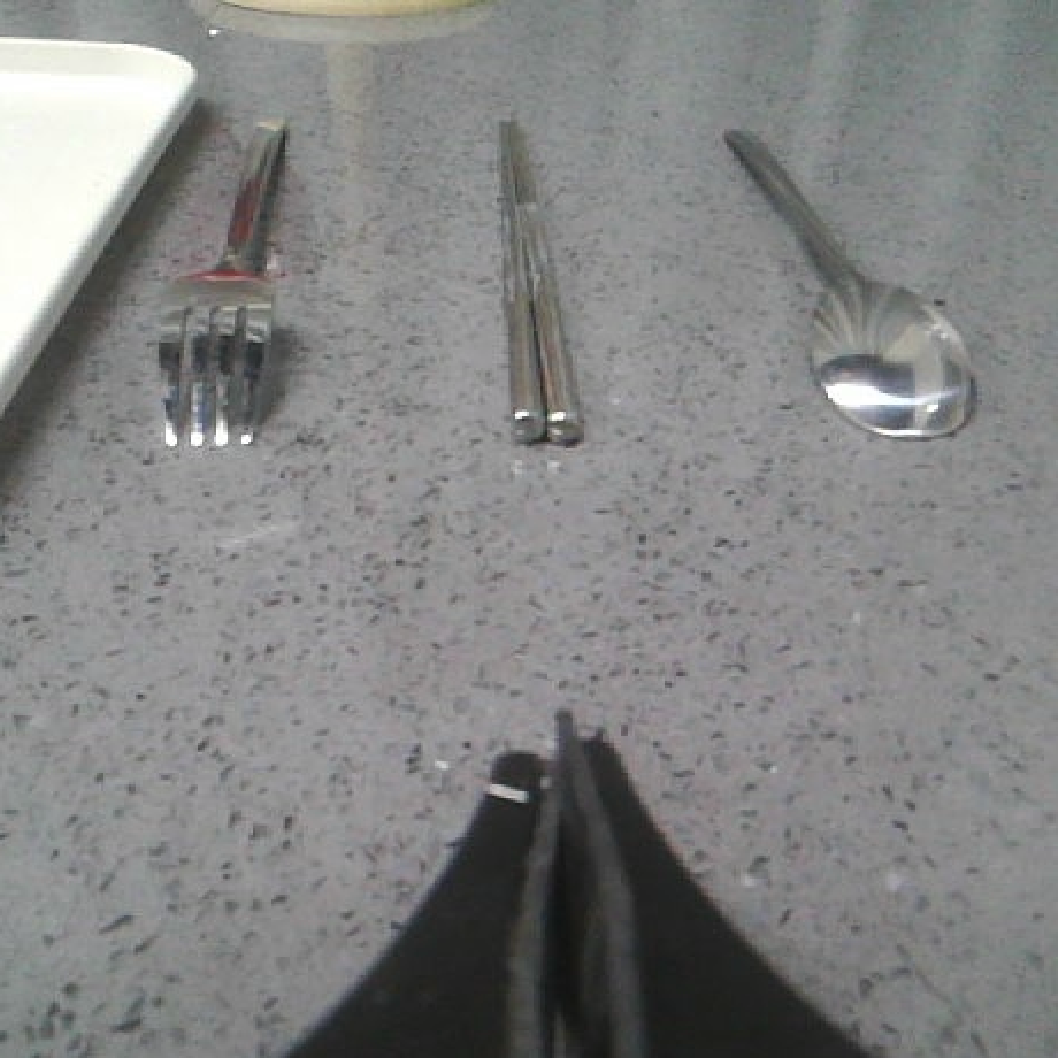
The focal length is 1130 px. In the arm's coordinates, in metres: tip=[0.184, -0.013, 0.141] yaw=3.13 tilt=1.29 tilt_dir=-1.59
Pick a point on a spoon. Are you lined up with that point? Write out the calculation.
Spoon: at (875, 346)
Where the gripper would land, going straight down: (570, 1019)
Error right in the image ≈ 0.077 m
Error up in the image ≈ 0.169 m
Image right, in the arm's axes = (cos(yaw), sin(yaw)) = (cos(3.13), sin(3.13)) = (-1.000, 0.012)
Image up, in the arm's axes = (-sin(yaw), cos(yaw)) = (-0.012, -1.000)
Move = error right * image right + error up * image up = 0.077 * (-1.000, 0.012) + 0.169 * (-0.012, -1.000) = (-0.079, -0.168) m
New position = tip + move = (0.184, -0.013) + (-0.079, -0.168) = (0.105, -0.181) m
Distance to move = sqrt((-0.079)^2 + (-0.168)^2) = 0.186 m
Lined up (within 0.02 m)? 0.186 >= 0.02, so no
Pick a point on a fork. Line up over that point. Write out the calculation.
Fork: at (228, 302)
Where the gripper would land, going straight down: (570, 1019)
Error right in the image ≈ -0.071 m
Error up in the image ≈ 0.154 m
Image right, in the arm's axes = (cos(yaw), sin(yaw)) = (cos(3.13), sin(3.13)) = (-1.000, 0.012)
Image up, in the arm's axes = (-sin(yaw), cos(yaw)) = (-0.012, -1.000)
Move = error right * image right + error up * image up = -0.071 * (-1.000, 0.012) + 0.154 * (-0.012, -1.000) = (0.069, -0.155) m
New position = tip + move = (0.184, -0.013) + (0.069, -0.155) = (0.253, -0.168) m
Distance to move = sqrt(0.069^2 + (-0.155)^2) = 0.170 m
Lined up to begin with (within 0.02 m)? 0.170 >= 0.02, so no
